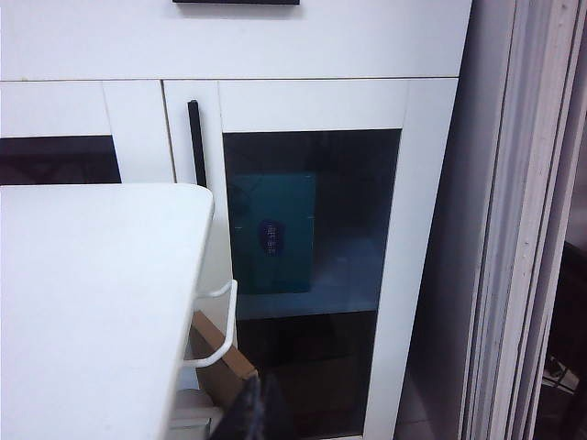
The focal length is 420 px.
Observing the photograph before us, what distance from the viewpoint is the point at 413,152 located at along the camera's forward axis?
0.611 metres

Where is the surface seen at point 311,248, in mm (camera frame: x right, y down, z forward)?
(21, 52, 710)

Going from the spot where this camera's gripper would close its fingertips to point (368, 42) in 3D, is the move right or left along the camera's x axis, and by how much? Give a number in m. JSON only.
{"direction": "right", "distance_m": 0.097}

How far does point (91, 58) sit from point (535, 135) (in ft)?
1.742

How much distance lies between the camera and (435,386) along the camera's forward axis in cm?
80.4

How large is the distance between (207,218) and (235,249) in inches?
9.76

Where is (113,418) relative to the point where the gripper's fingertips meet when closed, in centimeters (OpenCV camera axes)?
(-9.3, 7.3, 13.5)

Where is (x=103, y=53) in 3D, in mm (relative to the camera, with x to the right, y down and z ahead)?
(-236, -199, 505)

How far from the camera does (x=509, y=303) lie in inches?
22.79

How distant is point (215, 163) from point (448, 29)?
0.354 meters

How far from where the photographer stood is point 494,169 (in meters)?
0.546

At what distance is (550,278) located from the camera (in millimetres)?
564

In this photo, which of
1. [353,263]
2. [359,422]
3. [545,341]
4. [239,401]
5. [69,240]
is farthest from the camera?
[359,422]

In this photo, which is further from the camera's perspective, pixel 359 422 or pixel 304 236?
pixel 359 422

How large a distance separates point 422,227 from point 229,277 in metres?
0.319

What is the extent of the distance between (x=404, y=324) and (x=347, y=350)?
0.413 feet

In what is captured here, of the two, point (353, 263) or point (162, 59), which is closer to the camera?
point (162, 59)

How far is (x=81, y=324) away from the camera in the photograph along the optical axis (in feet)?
0.978

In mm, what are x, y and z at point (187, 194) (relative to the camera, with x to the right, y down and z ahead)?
(-133, -29, 500)

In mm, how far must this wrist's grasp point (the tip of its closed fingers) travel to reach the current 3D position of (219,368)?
548

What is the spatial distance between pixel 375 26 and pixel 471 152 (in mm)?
216

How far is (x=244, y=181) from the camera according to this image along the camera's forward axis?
2.048 feet

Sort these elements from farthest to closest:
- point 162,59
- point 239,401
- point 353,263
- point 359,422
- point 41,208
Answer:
point 359,422, point 353,263, point 162,59, point 41,208, point 239,401

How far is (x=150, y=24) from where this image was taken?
496 millimetres

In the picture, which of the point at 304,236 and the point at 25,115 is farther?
the point at 304,236

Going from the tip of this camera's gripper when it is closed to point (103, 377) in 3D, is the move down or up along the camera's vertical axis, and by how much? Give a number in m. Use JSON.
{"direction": "down", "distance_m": 0.060}

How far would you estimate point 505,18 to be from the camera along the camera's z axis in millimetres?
485
